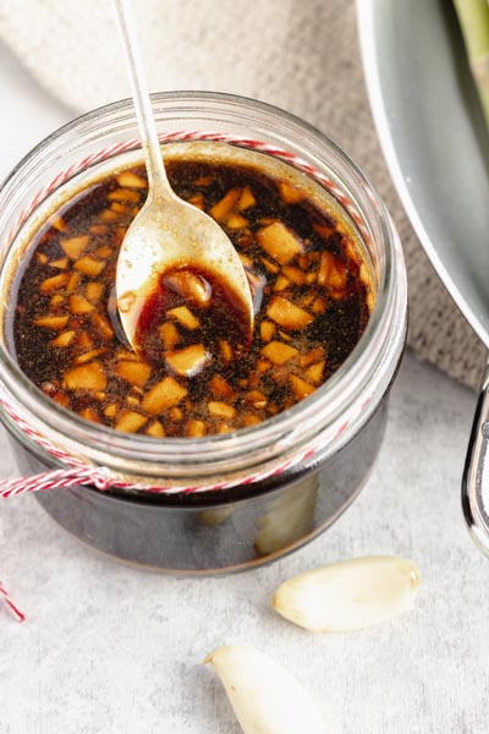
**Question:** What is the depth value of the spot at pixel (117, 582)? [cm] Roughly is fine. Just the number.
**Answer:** 38

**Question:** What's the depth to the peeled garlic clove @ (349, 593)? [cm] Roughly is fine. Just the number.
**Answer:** 37

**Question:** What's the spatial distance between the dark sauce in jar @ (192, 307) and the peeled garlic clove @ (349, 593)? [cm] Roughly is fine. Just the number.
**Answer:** 7

